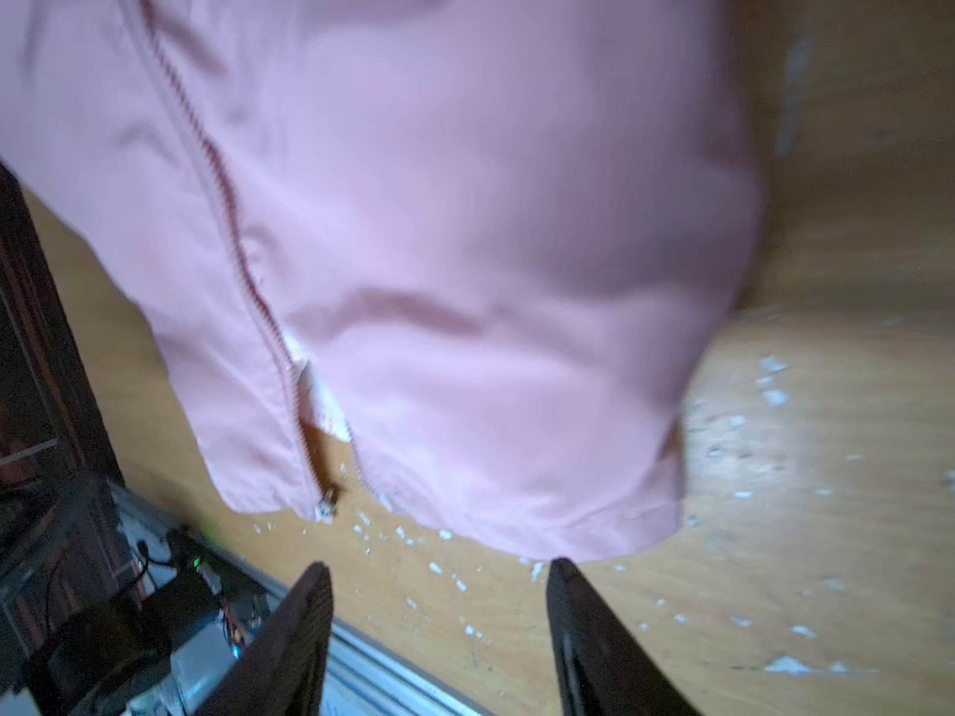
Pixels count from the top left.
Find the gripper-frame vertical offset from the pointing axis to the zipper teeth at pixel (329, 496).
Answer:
Down by 12.9 centimeters.
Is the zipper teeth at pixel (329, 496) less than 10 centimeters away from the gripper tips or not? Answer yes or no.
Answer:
No.
